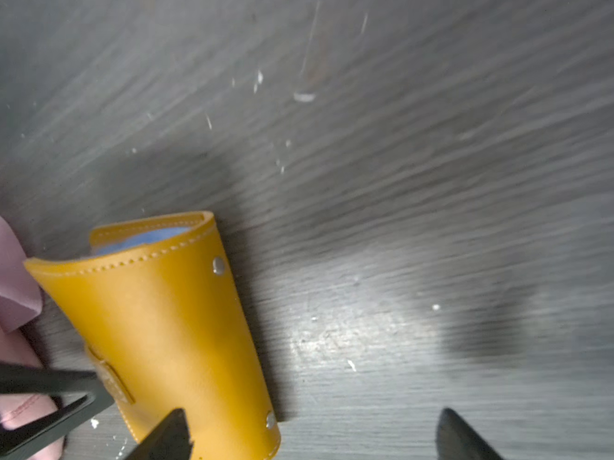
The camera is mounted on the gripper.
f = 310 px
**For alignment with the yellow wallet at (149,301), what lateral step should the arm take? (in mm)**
56 mm to the left

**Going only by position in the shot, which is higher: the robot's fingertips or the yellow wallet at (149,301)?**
the yellow wallet at (149,301)

